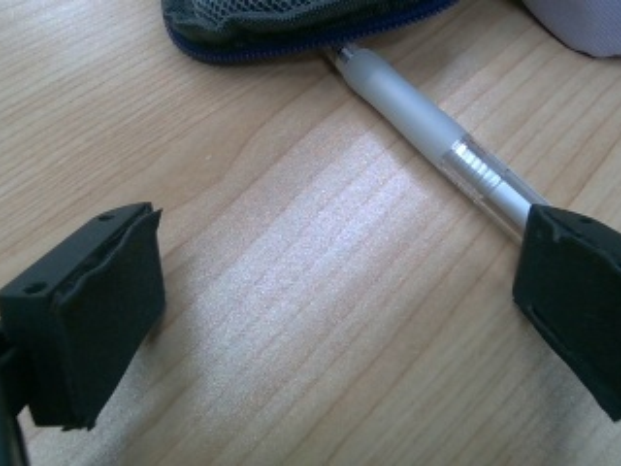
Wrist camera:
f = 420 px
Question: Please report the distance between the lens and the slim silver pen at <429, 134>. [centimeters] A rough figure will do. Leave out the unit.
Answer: 11

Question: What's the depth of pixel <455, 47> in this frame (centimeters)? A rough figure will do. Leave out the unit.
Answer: 13

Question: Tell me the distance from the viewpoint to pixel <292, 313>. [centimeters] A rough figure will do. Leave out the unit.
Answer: 10

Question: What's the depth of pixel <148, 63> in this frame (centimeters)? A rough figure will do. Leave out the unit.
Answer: 13

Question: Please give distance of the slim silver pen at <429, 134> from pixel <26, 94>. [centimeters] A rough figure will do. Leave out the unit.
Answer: 12

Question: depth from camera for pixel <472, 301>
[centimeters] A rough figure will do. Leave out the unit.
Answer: 10

